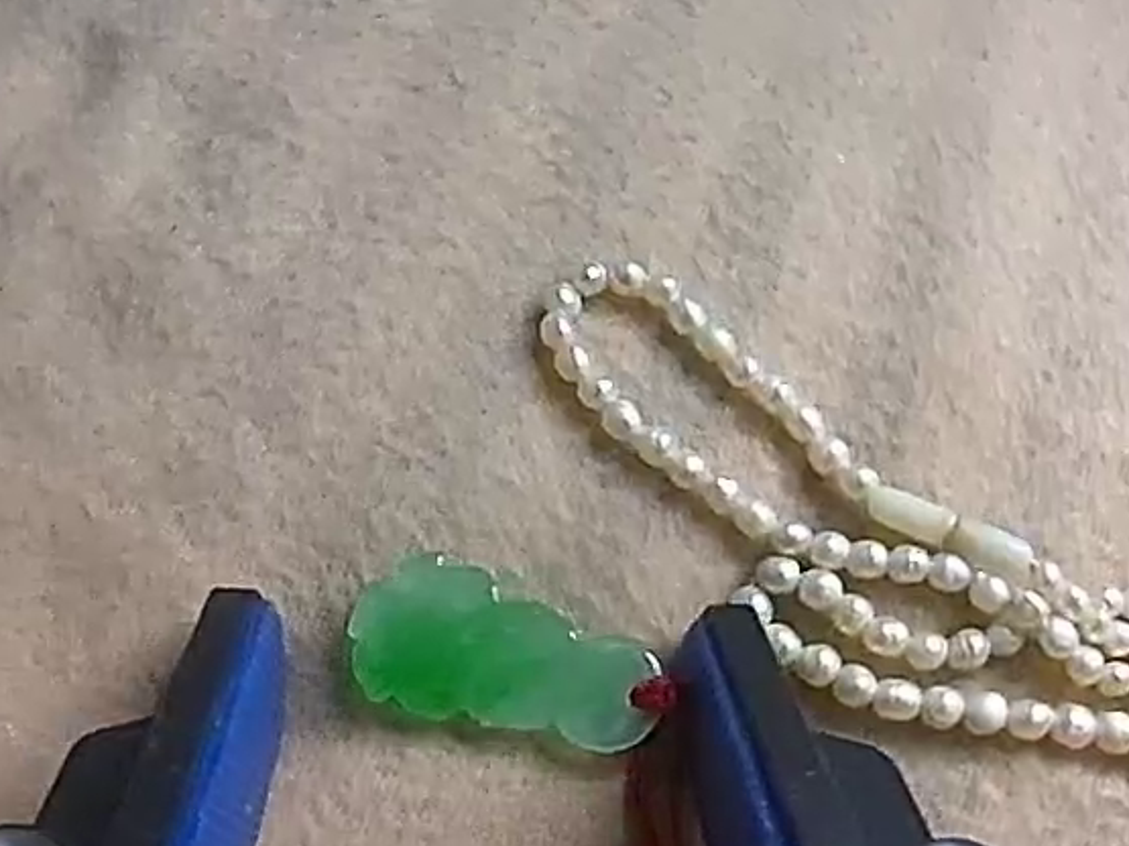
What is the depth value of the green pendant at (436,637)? 0.118 m
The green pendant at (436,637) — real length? 0.028 m
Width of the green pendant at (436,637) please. 0.013 m
